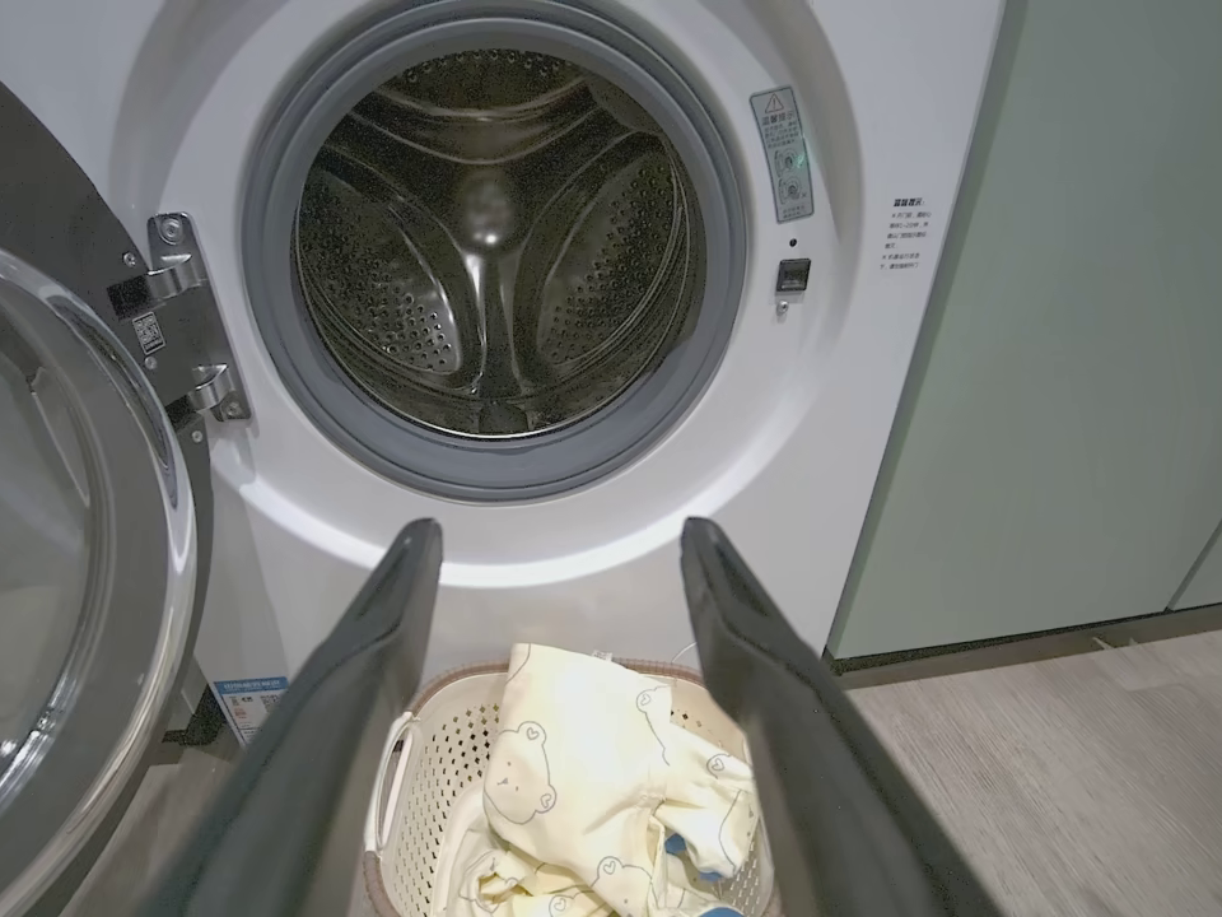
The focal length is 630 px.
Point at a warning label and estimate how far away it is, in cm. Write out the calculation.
Location: (772, 103)
Edges: (771, 91), (800, 218)
Span in pixels = sqrt((800 - 771)^2 + (218 - 91)^2) = 130 px
Actual span: about 8.1 cm
Distance from the camera = focal length * actual span / span in pixels = 630 * 8.1 / 130 = 39.3 cm
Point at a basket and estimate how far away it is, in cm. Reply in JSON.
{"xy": [438, 749], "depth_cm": 55.9}
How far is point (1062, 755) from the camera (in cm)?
63.8
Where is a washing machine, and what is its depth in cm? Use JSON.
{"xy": [295, 214], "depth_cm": 38.8}
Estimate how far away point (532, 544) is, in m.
0.542
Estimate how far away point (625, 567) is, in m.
0.543
